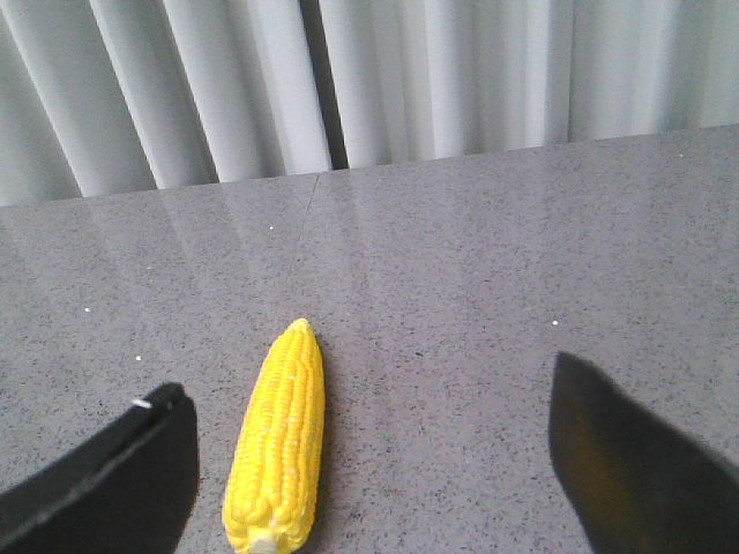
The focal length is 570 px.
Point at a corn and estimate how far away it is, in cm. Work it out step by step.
Pixel: (283, 439)
Endpoints: (241, 431), (322, 443)
Size in pixels = √((322 - 241)² + (443 - 431)²) = 82 px
Actual size ≈ 4.8 cm
Depth = focal length · actual size / size in pixels = 570 · 4.8 / 82 = 33.4 cm
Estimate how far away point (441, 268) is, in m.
0.519
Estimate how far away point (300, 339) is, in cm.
40.2
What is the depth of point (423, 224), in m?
0.590
